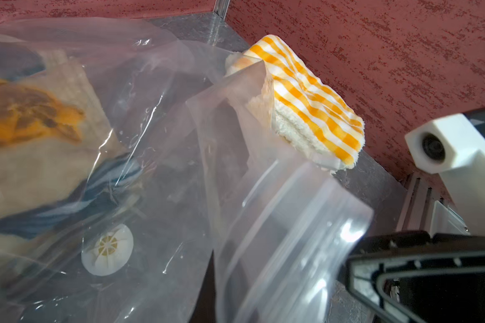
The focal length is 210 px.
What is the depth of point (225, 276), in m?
0.073
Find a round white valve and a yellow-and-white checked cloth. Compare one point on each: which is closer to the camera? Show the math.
Round white valve: at (105, 258), depth ≈ 23.5 cm
Yellow-and-white checked cloth: at (317, 124), depth ≈ 32.6 cm
Depths: 23.5 < 32.6
Answer: round white valve
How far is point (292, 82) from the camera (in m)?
0.368
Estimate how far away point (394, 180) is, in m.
0.488
